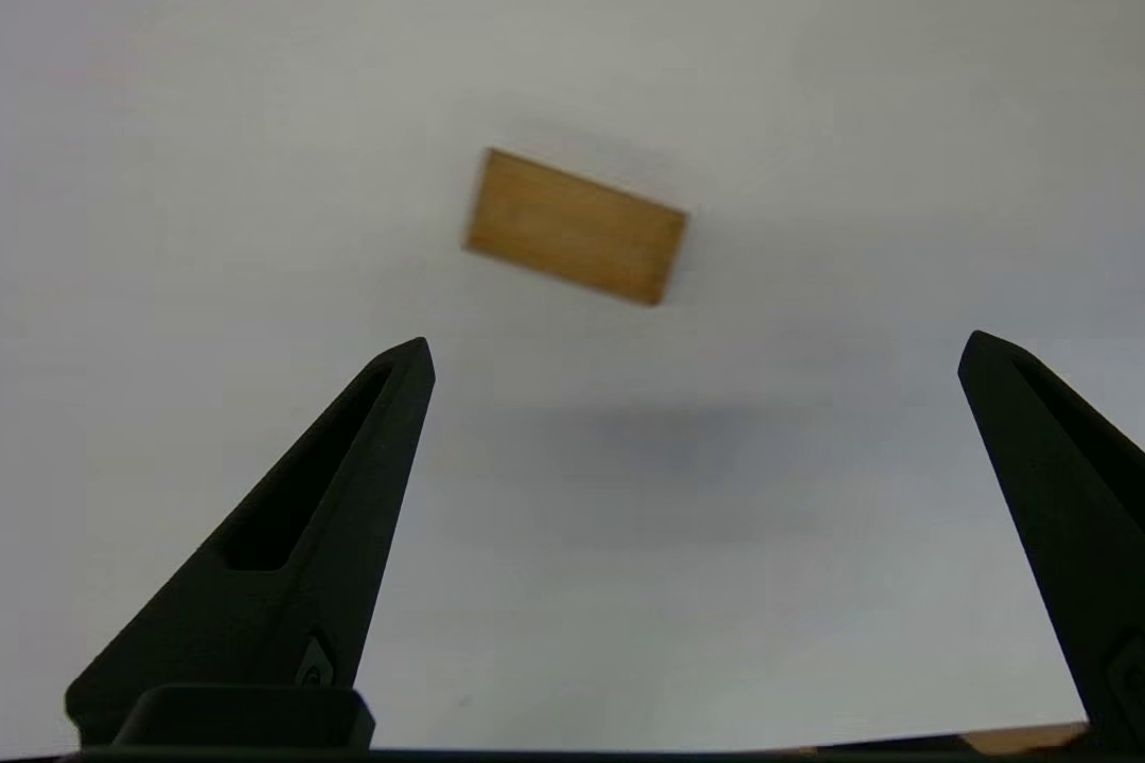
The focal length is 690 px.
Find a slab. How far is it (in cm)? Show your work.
Pixel: (575, 226)
Edge pixels: (478, 198), (673, 259)
Apparent size = √((673 − 478)² + (259 − 198)²) = 204 px
Actual size ≈ 6.0 cm
Depth = focal length × actual size / apparent size = 690 × 6.0 / 204 = 20.3 cm
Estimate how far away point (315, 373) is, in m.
0.22
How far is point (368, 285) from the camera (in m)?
0.22
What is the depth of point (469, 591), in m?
0.25
